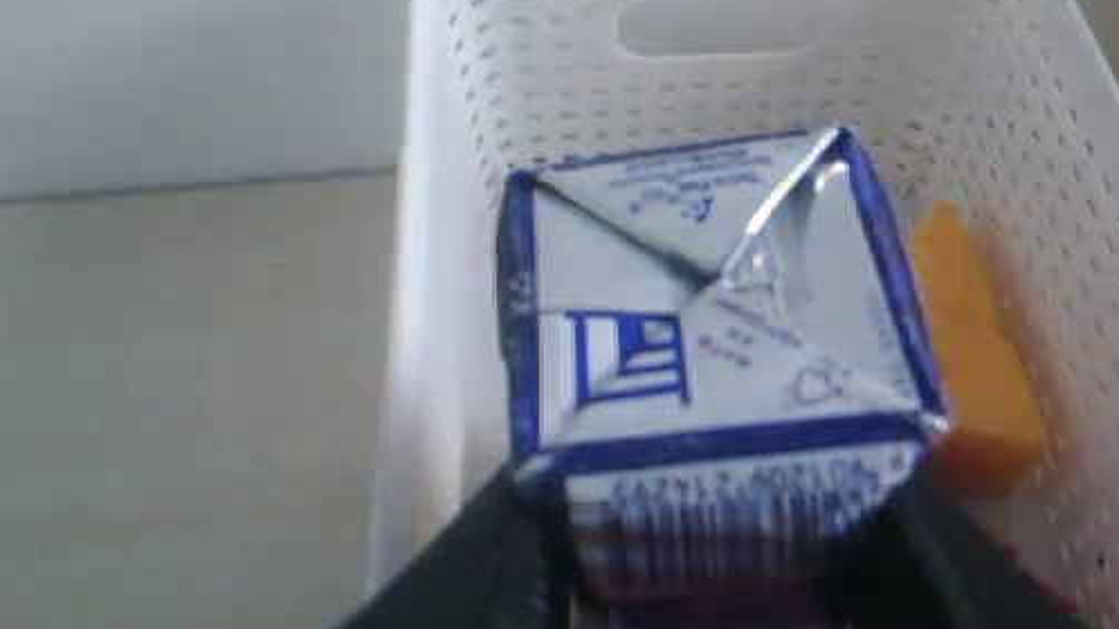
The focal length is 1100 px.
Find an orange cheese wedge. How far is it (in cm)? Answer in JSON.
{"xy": [976, 347], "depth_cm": 25.1}
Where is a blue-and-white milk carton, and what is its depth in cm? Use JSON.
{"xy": [711, 313], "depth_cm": 10.0}
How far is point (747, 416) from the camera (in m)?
0.09
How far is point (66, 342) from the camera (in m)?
0.28
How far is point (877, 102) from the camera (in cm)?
29.5
